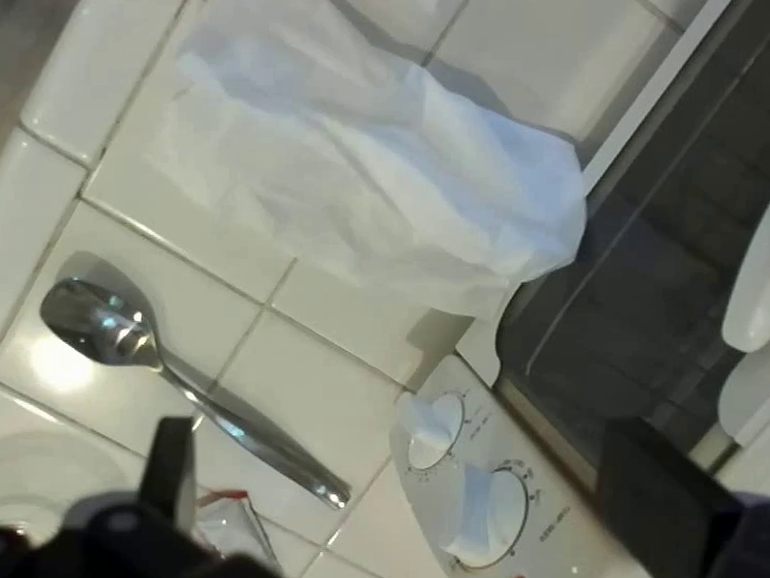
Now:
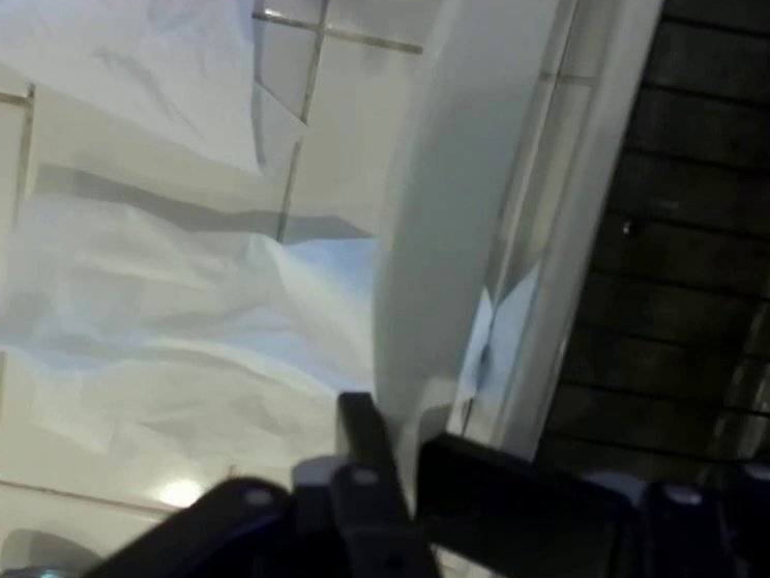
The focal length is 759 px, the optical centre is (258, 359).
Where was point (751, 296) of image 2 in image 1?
hidden
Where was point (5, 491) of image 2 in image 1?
[88, 212]
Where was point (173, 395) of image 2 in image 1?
[290, 177]
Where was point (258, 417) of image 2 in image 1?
[347, 227]
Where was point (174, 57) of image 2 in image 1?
out of view
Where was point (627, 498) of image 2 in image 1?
on the gripper
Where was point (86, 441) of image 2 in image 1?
[188, 194]
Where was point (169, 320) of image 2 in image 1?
[324, 104]
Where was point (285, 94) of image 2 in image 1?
out of view
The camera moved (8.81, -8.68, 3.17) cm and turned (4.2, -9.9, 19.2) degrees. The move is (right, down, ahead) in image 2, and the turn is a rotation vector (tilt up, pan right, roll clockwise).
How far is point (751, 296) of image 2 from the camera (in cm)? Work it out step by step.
Match in image 1: hidden, so can't triangulate
Depth by eye ≈ 29.6 cm
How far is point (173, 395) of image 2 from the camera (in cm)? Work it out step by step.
Match in image 1: (290, 177)
Lens distortion: small
With the camera's turn undone = (290, 177) rotated by (-4.2, 9.9, -19.2) degrees = (367, 209)
Shift in x = 367 − 173 = 194 px
Pixels from centre = 367 − 258 = 109 px
Depth = (focal length × move right − pixels from centre × move ahead) ÷ shift = (759 × 8.81 − 109 × 3.17) ÷ 194 = (6686.79 − 345.53) ÷ 194 = 6341.26 ÷ 194 = 32.7 cm
